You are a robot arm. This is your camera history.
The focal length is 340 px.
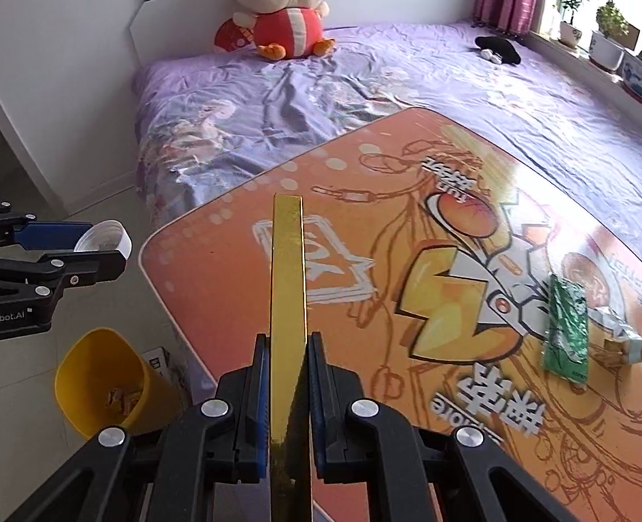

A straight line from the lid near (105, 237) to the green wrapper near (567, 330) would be 0.33 meters long.
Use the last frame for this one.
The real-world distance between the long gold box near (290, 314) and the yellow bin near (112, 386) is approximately 0.79 meters.
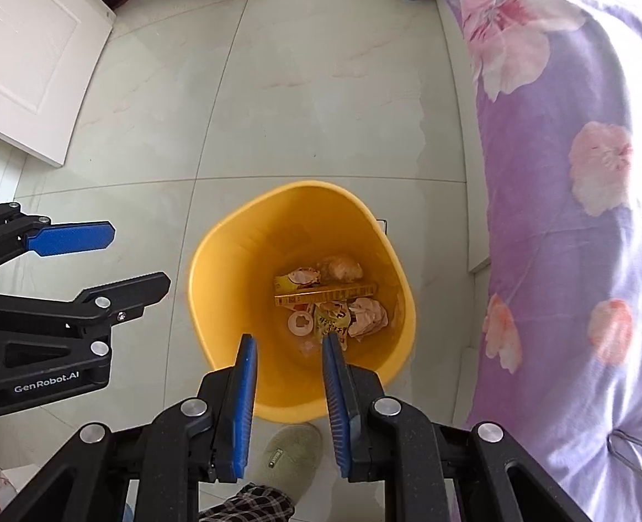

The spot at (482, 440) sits 0.07 meters from the camera.
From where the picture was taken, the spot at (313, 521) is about 0.60 meters away.
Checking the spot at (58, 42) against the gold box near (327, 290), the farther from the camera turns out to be the spot at (58, 42).
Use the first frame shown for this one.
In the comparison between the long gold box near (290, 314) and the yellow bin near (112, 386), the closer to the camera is the long gold box.
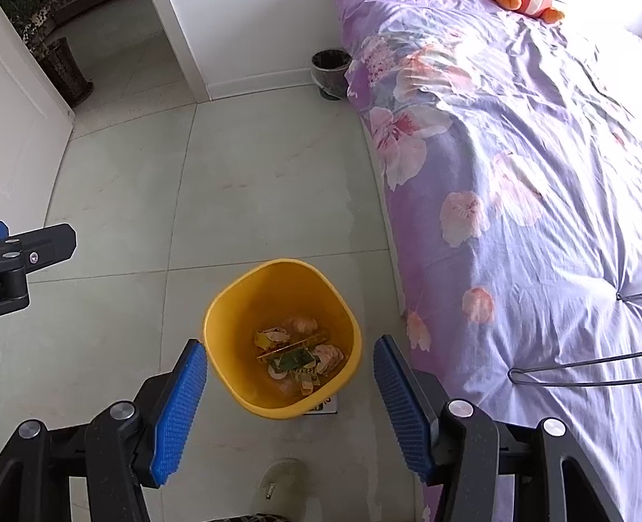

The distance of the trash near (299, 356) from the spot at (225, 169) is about 0.75 meters.
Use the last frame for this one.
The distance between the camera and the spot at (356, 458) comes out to 0.72 meters.
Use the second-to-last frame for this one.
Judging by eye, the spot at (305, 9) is 0.88 meters from the camera.
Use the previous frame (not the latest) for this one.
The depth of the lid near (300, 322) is 0.53 meters.
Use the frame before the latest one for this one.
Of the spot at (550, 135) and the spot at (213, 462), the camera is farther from the spot at (550, 135).
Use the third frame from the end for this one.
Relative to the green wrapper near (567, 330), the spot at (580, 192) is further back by 0.51 meters.
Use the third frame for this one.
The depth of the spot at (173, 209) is 1.06 meters.
